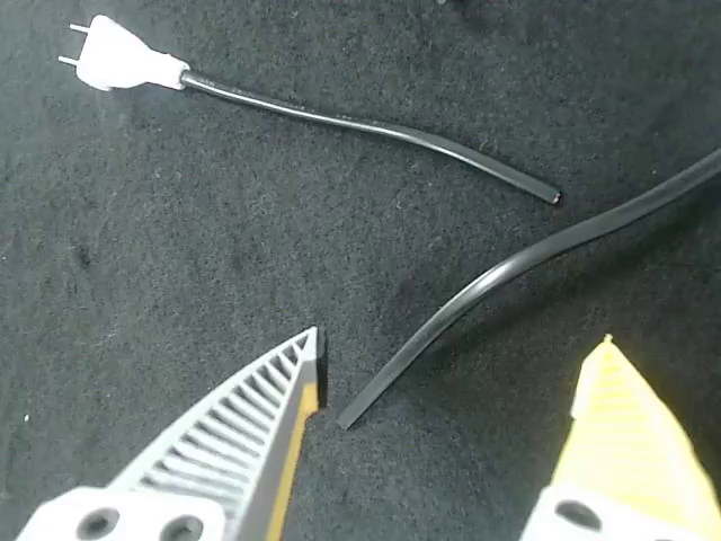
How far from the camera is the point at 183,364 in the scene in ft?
0.56

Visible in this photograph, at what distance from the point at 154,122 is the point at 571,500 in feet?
0.56

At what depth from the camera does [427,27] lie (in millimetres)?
154

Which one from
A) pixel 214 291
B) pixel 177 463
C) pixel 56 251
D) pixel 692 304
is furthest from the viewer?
pixel 56 251

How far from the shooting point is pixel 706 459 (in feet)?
0.40

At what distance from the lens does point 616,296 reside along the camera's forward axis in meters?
0.13

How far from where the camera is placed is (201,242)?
0.17 metres

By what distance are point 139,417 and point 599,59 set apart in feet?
0.58

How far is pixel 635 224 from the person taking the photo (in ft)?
0.43

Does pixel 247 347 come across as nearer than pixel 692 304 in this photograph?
No

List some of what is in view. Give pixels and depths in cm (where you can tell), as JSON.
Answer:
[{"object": "loose white two-prong plug", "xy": [113, 67], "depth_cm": 18.0}, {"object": "black cable", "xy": [372, 389]}]

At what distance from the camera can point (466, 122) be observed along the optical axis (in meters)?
0.15

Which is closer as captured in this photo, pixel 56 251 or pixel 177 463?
pixel 177 463

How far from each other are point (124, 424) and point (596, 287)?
0.505 ft

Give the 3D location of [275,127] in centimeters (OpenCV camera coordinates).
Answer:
(-2.4, -4.4, 16.8)

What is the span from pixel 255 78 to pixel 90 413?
12.9cm

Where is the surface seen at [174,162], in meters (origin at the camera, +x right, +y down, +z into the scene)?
(-0.061, -0.035, 0.179)

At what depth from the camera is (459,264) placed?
0.473 ft
